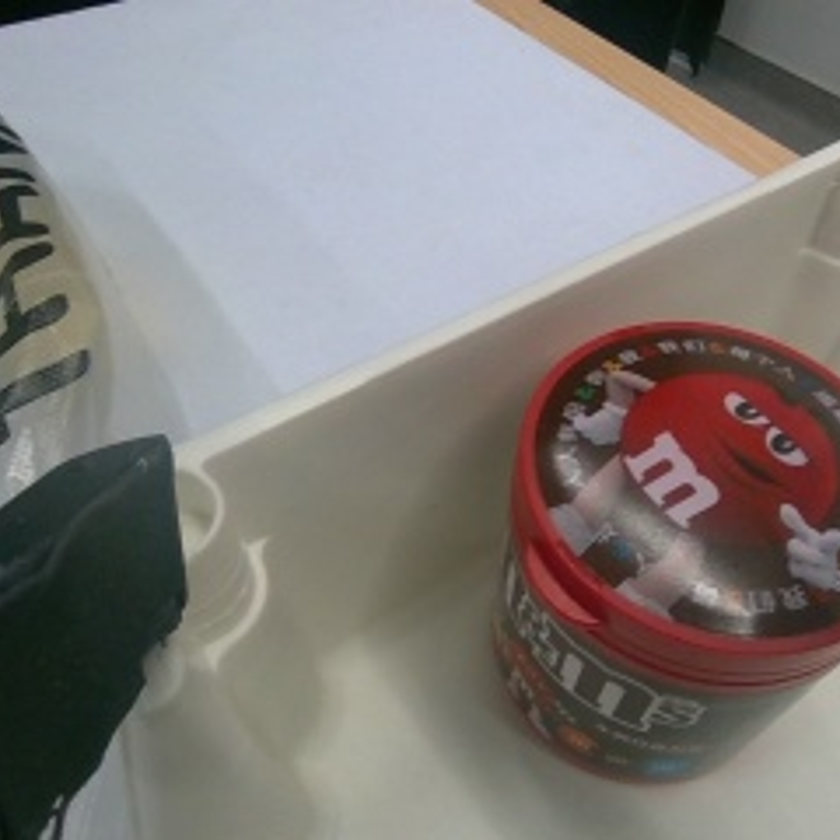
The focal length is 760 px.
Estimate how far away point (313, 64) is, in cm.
34.5
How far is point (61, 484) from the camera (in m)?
0.069
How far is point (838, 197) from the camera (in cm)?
17.8
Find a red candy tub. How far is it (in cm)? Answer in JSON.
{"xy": [705, 540], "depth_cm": 11.0}
